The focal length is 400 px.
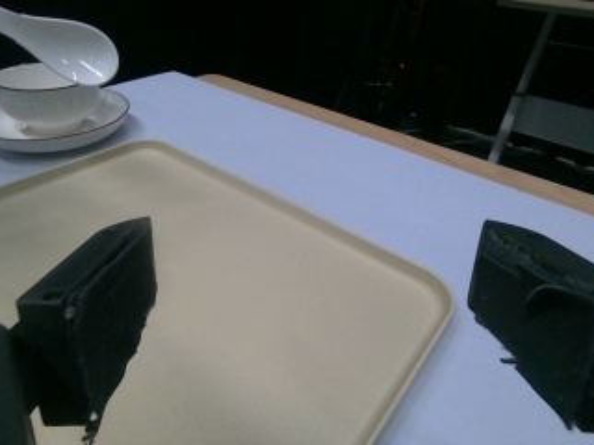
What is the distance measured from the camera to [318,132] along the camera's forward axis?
1.796 ft

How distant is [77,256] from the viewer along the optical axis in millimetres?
76

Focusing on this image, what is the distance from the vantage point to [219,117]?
0.560 metres

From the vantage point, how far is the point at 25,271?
0.288m

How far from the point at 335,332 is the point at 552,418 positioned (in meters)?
0.130

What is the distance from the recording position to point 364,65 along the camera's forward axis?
179.8cm

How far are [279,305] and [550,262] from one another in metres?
0.227

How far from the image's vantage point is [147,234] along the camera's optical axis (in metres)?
0.091

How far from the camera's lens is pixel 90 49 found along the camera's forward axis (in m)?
0.290

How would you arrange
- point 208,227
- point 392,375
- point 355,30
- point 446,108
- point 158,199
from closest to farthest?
point 392,375, point 208,227, point 158,199, point 355,30, point 446,108

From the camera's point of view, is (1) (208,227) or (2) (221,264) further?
(1) (208,227)

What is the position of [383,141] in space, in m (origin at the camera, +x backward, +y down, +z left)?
(-0.572, -0.113, -0.120)

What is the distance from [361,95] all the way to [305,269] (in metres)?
1.699

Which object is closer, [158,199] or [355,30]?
[158,199]

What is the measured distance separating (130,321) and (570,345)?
0.080 meters

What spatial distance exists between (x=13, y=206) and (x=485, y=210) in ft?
1.486

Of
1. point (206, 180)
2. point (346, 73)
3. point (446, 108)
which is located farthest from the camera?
point (446, 108)

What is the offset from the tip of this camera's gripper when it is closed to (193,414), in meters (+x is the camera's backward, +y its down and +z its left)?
(-0.104, 0.099, 0.058)

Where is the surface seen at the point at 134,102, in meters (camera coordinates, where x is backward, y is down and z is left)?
(-0.582, -0.177, 0.241)

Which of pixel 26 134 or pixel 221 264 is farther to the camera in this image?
pixel 26 134

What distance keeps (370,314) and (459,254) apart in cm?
11.6

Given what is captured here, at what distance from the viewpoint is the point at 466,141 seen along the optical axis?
1.918m

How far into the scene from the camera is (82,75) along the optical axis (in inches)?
11.27

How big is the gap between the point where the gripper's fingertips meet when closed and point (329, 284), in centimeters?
20.0

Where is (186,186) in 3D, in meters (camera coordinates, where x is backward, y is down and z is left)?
(-0.404, -0.037, 0.112)

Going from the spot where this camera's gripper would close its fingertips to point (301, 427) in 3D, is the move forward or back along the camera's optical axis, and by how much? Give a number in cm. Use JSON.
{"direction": "forward", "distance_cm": 10.4}

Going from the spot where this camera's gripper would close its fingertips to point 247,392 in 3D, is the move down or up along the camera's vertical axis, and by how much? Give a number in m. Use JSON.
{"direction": "down", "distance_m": 0.091}
